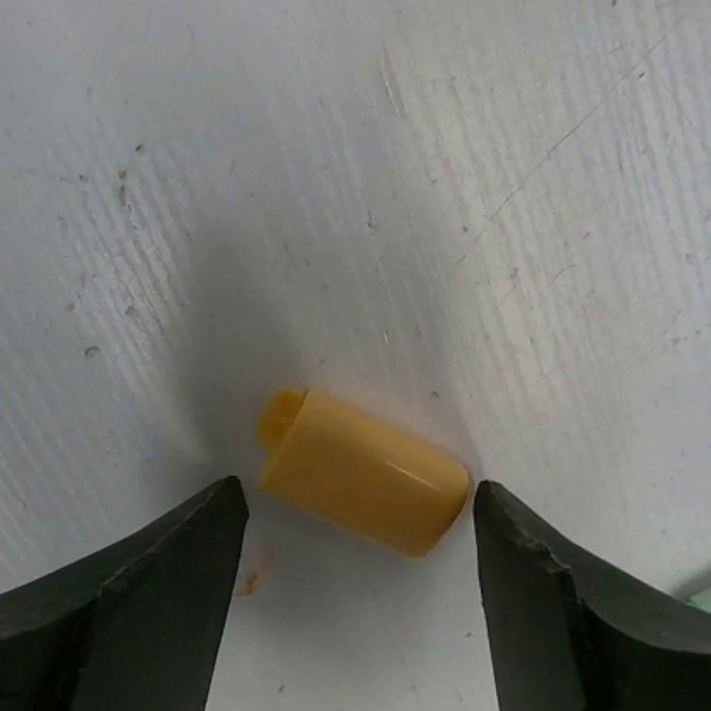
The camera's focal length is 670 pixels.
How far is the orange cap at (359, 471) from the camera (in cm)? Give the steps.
Real size ≈ 4.6 cm
Endpoints: (257, 425), (456, 516)
Size in pixels = √((456 − 257)² + (516 − 425)²) = 219 px
Depth = focal length × real size ÷ size in pixels = 670 × 4.6 ÷ 219 = 14.1 cm
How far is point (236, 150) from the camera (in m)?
0.124
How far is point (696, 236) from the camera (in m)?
0.137
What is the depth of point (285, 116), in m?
0.123
